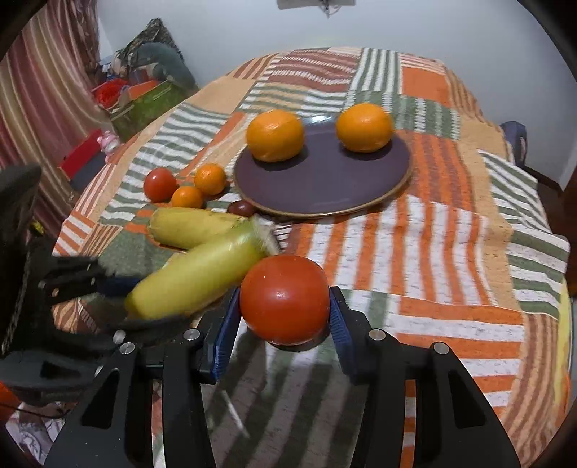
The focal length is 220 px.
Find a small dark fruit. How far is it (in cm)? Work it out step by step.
Pixel: (240, 208)
Opposite edges: (228, 204), (255, 211)
Span in the image = √((255 - 228)² + (211 - 204)²) = 28 px
Real span ≈ 2.5 cm
Depth = focal length × real span / span in the image = 220 × 2.5 / 28 = 19.6 cm
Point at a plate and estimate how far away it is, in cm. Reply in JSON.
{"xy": [324, 184], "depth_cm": 21.0}
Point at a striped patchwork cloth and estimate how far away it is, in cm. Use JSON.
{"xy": [450, 252], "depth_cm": 14.3}
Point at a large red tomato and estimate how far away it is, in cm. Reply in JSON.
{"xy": [283, 297], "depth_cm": 9.4}
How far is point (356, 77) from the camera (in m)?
0.362
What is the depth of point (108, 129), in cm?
110.7
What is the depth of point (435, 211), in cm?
15.2
